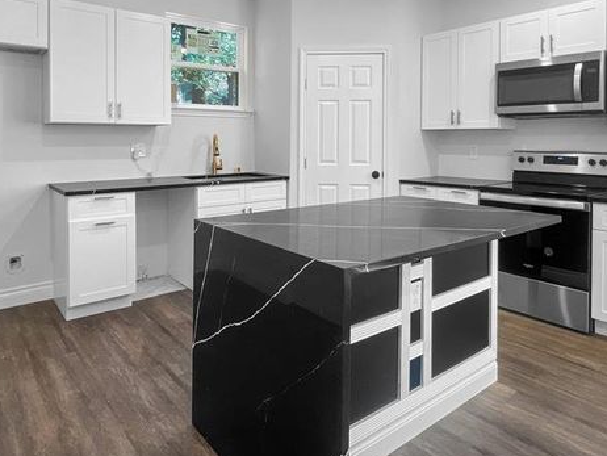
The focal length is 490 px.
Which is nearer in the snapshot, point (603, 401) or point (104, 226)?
point (603, 401)

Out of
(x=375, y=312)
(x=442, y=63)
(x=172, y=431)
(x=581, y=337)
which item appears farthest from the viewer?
(x=442, y=63)

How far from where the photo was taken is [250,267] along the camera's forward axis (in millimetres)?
1829

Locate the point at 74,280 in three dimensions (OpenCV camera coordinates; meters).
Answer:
(-1.60, 0.35, 3.42)

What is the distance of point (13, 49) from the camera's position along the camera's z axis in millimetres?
3407

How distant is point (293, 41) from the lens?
433 centimetres

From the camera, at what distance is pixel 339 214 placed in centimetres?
229

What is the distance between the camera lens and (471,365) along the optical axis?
239cm

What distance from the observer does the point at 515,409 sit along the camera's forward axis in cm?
246

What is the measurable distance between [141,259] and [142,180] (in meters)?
0.75

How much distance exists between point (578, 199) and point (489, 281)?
4.48ft

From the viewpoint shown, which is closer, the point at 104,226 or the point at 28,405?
the point at 28,405

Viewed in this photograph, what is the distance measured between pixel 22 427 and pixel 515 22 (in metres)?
4.16

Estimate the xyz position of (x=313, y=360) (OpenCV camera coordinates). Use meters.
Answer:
(0.03, 0.40, 1.56)

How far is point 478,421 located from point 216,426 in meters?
1.19

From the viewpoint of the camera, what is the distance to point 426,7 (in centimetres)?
452

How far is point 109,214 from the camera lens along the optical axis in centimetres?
354

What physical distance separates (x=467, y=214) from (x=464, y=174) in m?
2.56

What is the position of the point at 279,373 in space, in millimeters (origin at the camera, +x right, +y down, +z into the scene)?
(-85, 486, 1723)

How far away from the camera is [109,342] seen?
3.15 metres

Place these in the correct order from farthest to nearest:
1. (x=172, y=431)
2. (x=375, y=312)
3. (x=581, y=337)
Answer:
(x=581, y=337), (x=172, y=431), (x=375, y=312)

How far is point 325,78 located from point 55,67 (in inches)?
88.4

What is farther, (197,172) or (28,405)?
(197,172)
